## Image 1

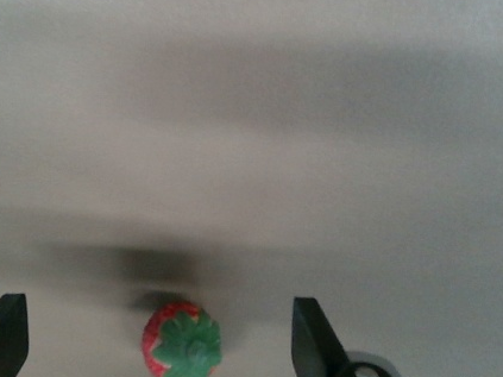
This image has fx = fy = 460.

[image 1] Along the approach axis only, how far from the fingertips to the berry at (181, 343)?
Roughly 0.008 m ahead of the tips.
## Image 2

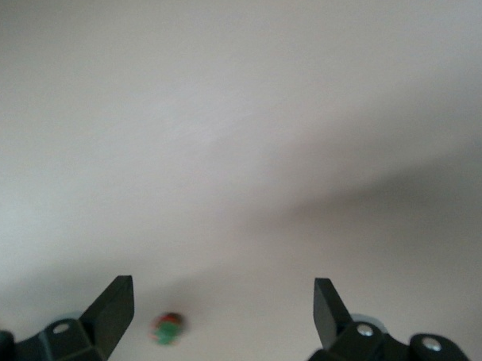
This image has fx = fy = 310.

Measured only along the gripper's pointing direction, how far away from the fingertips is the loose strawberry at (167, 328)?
0.185 m along the approach axis.
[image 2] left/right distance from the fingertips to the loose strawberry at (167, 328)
Estimate: 0.081 m to the left.
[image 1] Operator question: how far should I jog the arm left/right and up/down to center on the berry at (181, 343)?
0.006 m to the right and 0.019 m down to line up with the berry at (181, 343).
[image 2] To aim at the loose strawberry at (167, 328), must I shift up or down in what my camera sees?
Move down in the image.
